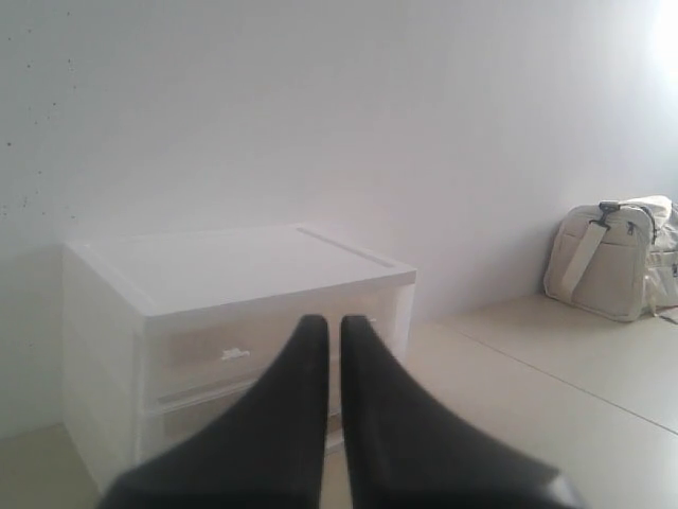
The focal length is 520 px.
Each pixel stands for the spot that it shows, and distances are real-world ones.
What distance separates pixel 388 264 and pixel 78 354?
373 mm

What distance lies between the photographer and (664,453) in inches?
27.19

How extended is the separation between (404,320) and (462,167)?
0.460 metres

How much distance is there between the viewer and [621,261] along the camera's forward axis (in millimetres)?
1197

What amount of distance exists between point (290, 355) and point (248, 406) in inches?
0.71

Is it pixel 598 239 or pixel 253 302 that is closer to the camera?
pixel 253 302

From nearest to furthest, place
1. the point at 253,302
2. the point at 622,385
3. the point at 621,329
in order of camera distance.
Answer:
the point at 253,302 → the point at 622,385 → the point at 621,329

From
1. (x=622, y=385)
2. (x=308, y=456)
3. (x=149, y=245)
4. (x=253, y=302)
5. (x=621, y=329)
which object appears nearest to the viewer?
(x=308, y=456)

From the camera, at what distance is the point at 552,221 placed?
129.0 centimetres

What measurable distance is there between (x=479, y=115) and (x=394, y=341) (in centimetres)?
55.5

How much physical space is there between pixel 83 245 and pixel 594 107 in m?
1.197

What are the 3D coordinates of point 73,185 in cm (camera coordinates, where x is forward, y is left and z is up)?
(60.0, 30.0, 5.2)

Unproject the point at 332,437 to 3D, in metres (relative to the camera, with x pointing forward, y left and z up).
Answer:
(0.099, 0.001, -0.039)

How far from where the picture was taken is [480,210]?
1098 millimetres

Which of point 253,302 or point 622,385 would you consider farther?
point 622,385

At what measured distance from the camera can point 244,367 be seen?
1.686 feet

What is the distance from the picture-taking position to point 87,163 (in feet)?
1.982

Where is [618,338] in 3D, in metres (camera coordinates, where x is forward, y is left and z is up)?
(1.062, -0.567, -0.217)

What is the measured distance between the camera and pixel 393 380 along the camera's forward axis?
0.083 metres

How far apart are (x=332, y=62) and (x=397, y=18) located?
0.492 ft

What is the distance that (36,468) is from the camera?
56.9 centimetres

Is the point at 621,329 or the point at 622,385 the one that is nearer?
the point at 622,385

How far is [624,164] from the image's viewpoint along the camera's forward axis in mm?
1467
